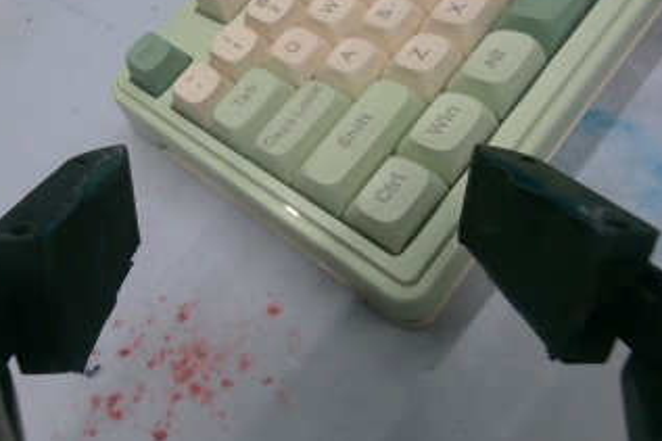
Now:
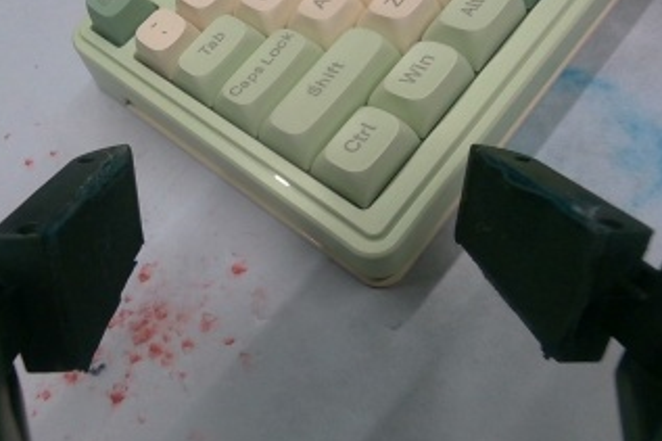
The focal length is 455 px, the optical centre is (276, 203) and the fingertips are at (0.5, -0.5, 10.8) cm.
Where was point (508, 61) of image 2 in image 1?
[532, 107]
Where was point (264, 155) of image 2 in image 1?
[296, 201]
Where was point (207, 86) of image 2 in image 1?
[241, 137]
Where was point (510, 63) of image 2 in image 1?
[534, 109]
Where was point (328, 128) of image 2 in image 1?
[359, 178]
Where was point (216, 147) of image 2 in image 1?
[248, 192]
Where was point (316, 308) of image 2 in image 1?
[351, 348]
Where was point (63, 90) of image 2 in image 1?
[100, 134]
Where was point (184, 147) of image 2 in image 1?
[218, 190]
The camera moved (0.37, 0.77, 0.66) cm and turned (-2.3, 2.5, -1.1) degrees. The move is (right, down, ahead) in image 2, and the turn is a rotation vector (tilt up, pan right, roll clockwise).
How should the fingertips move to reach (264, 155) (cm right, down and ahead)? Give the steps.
Match in image 1: (296, 201)
Lens distortion: small
Without the rotation = (296, 201) rotated by (2.3, -2.5, 1.1) degrees = (276, 183)
Parallax in y = 183 - 155 = 28 px
Pixels from centre = 183 - 203 = -20 px
Depth = (focal length · move down - pixels from centre · move ahead) / parallax = (455 · 0.77 - (-20) · 0.66) / 28 = (350.35 - (-13.2)) / 28 = 363.55 / 28 = 13.0 cm
Right of the camera = (x - centre x) · depth / focal length = (264 - 276) · 13.0 / 455 = -0.3 cm
Down from the camera = (y - centre y) · depth / focal length = (155 - 203) · 13.0 / 455 = -1.4 cm
From the fingertips = (right, down, depth) - fingertips = (-0.3, -1.4, 13.0) - (0.5, -0.5, 10.8) = (-0.8, -0.9, 2.2) cm
Between the fingers? no
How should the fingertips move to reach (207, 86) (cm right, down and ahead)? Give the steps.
Match in image 1: (241, 137)
Lens distortion: small
Without the rotation = (241, 137) rotated by (2.3, -2.5, 1.1) degrees = (222, 117)
Parallax in y = 117 - 86 = 31 px
Pixels from centre = 117 - 203 = -86 px
Depth = (focal length · move down - pixels from centre · move ahead) / parallax = (455 · 0.77 - (-86) · 0.66) / 31 = (350.35 - (-56.76)) / 31 = 407.11 / 31 = 13.1 cm
Right of the camera = (x - centre x) · depth / focal length = (207 - 276) · 13.1 / 455 = -2.0 cm
Down from the camera = (y - centre y) · depth / focal length = (86 - 203) · 13.1 / 455 = -3.4 cm
From the fingertips = (right, down, depth) - fingertips = (-2.0, -3.4, 13.1) - (0.5, -0.5, 10.8) = (-2.5, -2.9, 2.3) cm
Between the fingers? no
